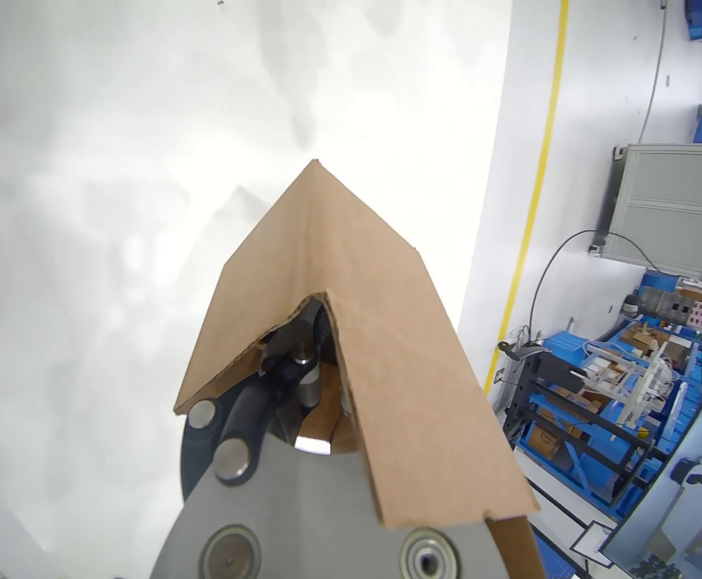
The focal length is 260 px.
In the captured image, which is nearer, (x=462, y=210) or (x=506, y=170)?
(x=462, y=210)

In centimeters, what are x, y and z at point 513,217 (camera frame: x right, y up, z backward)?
(107.5, 38.2, -153.2)

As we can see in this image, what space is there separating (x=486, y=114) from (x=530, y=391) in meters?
2.498

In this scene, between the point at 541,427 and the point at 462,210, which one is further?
the point at 541,427

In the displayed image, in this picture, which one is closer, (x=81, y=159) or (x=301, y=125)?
(x=81, y=159)

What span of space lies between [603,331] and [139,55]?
5.527m

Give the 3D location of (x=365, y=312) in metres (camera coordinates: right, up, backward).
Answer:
(0.007, -0.008, -0.068)

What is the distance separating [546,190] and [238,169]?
2.102 metres

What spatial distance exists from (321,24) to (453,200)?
0.795ft

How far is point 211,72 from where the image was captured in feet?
0.648

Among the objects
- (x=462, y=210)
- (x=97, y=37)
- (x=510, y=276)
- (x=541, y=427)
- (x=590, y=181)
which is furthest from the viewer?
(x=541, y=427)

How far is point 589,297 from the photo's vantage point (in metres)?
2.729

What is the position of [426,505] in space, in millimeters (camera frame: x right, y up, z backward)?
(19, -45, -51)

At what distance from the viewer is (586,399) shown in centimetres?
220.8

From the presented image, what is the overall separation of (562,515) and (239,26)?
3.857 metres

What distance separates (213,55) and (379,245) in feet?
0.706

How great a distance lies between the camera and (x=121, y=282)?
21.7cm

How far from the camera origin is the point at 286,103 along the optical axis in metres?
0.226

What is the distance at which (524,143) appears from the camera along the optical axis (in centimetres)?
139.1

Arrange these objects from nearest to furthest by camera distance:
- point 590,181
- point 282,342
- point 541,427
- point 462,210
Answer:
point 282,342
point 462,210
point 590,181
point 541,427

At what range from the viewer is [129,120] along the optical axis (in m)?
0.186

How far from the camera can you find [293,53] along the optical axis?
0.216 metres

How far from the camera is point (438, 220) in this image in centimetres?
34.4
